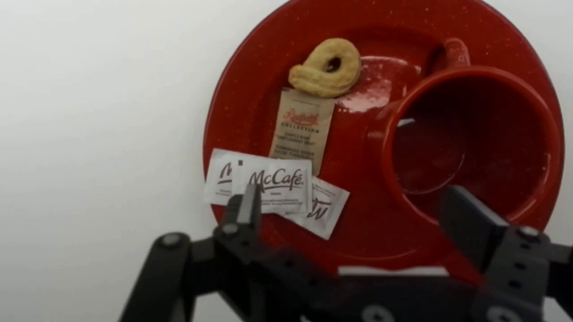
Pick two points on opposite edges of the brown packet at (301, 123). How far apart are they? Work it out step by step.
True span ≈ 5.2 cm
Edge pixels: (294, 159), (308, 95)
Span in the image = sqrt((308 - 294)^2 + (159 - 95)^2) = 66 px
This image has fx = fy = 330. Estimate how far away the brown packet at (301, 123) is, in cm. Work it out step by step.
Depth = focal length * true span / span in the image = 330 * 5.2 / 66 = 26.0 cm
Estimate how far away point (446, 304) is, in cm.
7.7
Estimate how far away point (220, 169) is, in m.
0.250
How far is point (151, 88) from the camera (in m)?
0.271
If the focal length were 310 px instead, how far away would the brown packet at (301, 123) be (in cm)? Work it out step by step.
Depth = focal length * true span / span in the image = 310 * 5.2 / 66 = 24.4 cm
